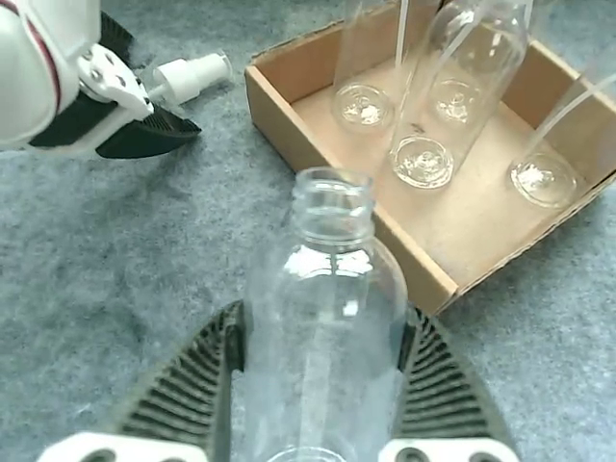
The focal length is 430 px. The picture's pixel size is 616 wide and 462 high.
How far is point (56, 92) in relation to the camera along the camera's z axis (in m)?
0.147

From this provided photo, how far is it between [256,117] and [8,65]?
0.428 feet

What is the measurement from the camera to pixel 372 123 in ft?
0.865

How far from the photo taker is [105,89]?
16.5cm

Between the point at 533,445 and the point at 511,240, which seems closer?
the point at 533,445

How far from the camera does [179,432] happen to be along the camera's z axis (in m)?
0.080

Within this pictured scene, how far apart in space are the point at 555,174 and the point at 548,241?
45mm

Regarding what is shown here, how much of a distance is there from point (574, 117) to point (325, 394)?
218mm

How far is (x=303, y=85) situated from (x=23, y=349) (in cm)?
19.6

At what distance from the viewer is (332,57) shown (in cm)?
25.8

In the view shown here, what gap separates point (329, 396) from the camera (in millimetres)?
115

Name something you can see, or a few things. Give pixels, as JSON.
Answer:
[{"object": "clear bottle", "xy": [327, 249]}]

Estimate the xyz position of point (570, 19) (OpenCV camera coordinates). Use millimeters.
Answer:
(195, -165, 337)

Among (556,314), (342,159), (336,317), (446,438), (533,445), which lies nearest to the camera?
(446,438)

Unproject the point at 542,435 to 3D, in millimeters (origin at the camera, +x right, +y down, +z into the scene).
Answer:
(98, 90, 191)

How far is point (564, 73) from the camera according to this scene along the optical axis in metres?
0.244

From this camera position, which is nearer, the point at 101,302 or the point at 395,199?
the point at 101,302

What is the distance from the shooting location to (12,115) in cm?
14.2
